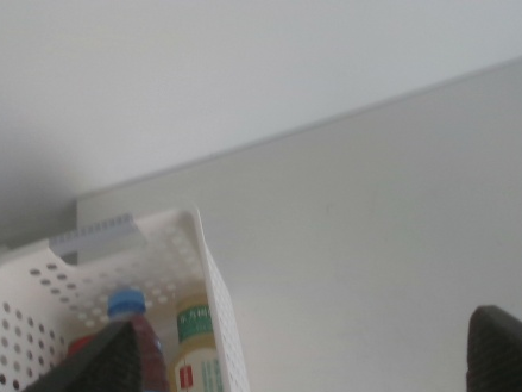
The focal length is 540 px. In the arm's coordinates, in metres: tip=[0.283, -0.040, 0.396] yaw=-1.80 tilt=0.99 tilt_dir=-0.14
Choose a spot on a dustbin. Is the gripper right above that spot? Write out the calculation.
Dustbin: at (214, 297)
Where the gripper would land: below the picture
Gap right in the picture ≈ -0.097 m
Gap up in the picture ≈ 0.138 m
Picture right, in the arm's axes = (cos(yaw), sin(yaw)) = (cos(-1.80), sin(-1.80)) = (-0.227, -0.974)
Picture up, in the arm's axes = (-sin(yaw), cos(yaw)) = (0.974, -0.227)
Move = gap right * picture right + gap up * picture up = -0.097 * (-0.227, -0.974) + 0.138 * (0.974, -0.227) = (0.156, 0.063) m
Goal = tip + move = (0.283, -0.040) + (0.156, 0.063) = (0.439, 0.023) m
Distance to move = sqrt(0.156^2 + 0.063^2) = 0.168 m
Lined up (within 0.02 m)? 0.168 >= 0.02, so no
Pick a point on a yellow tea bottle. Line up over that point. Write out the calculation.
Yellow tea bottle: at (197, 375)
Where the gripper would land: below the picture
Gap right in the picture ≈ -0.130 m
Gap up in the picture ≈ 0.107 m
Picture right, in the arm's axes = (cos(yaw), sin(yaw)) = (cos(-1.80), sin(-1.80)) = (-0.227, -0.974)
Picture up, in the arm's axes = (-sin(yaw), cos(yaw)) = (0.974, -0.227)
Move = gap right * picture right + gap up * picture up = -0.130 * (-0.227, -0.974) + 0.107 * (0.974, -0.227) = (0.134, 0.102) m
Goal = tip + move = (0.283, -0.040) + (0.134, 0.102) = (0.417, 0.062) m
Distance to move = sqrt(0.134^2 + 0.102^2) = 0.168 m
Lined up already (within 0.02 m)? 0.168 >= 0.02, so no
